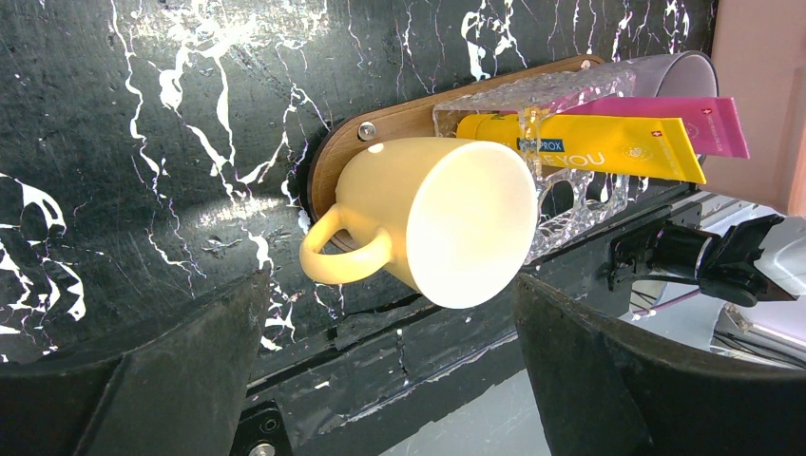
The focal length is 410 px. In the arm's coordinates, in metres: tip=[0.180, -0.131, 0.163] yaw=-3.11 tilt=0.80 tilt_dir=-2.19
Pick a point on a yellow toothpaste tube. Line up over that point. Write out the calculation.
Yellow toothpaste tube: pixel (639, 146)
Going straight down, the gripper lands at: (354, 259)
Gap right in the picture ≈ 0.128 m
Gap up in the picture ≈ 0.045 m
Picture right, in the arm's axes = (cos(yaw), sin(yaw)) = (cos(-3.11), sin(-3.11)) = (-1.000, -0.032)
Picture up, in the arm's axes = (-sin(yaw), cos(yaw)) = (0.032, -1.000)
Move = gap right × picture right + gap up × picture up = 0.128 × (-1.000, -0.032) + 0.045 × (0.032, -1.000) = (-0.127, -0.049) m
Goal = tip + move = (0.180, -0.131) + (-0.127, -0.049) = (0.053, -0.180) m
Distance to move = √((-0.127)² + (-0.049)²) = 0.136 m
Lined up before the move (within 0.02 m)? 0.136 ≥ 0.02, so no
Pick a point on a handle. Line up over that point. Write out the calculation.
Handle: pixel (342, 268)
Going straight down, the gripper lands at: (354, 259)
Gap right in the picture ≈ -0.005 m
Gap up in the picture ≈ -0.004 m
Picture right, in the arm's axes = (cos(yaw), sin(yaw)) = (cos(-3.11), sin(-3.11)) = (-1.000, -0.032)
Picture up, in the arm's axes = (-sin(yaw), cos(yaw)) = (0.032, -1.000)
Move = gap right × picture right + gap up × picture up = -0.005 × (-1.000, -0.032) + (-0.004) × (0.032, -1.000) = (0.005, 0.004) m
Goal = tip + move = (0.180, -0.131) + (0.005, 0.004) = (0.185, -0.127) m
Distance to move = √(0.005² + 0.004²) = 0.006 m
Lined up before the move (within 0.02 m)? 0.006 < 0.02, so yes
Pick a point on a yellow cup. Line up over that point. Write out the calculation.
Yellow cup: pixel (434, 206)
Going straight down, the gripper lands at: (354, 259)
Gap right in the picture ≈ 0.039 m
Gap up in the picture ≈ 0.019 m
Picture right, in the arm's axes = (cos(yaw), sin(yaw)) = (cos(-3.11), sin(-3.11)) = (-1.000, -0.032)
Picture up, in the arm's axes = (-sin(yaw), cos(yaw)) = (0.032, -1.000)
Move = gap right × picture right + gap up × picture up = 0.039 × (-1.000, -0.032) + 0.019 × (0.032, -1.000) = (-0.038, -0.020) m
Goal = tip + move = (0.180, -0.131) + (-0.038, -0.020) = (0.142, -0.151) m
Distance to move = √((-0.038)² + (-0.020)²) = 0.043 m
Lined up before the move (within 0.02 m)? 0.043 ≥ 0.02, so no
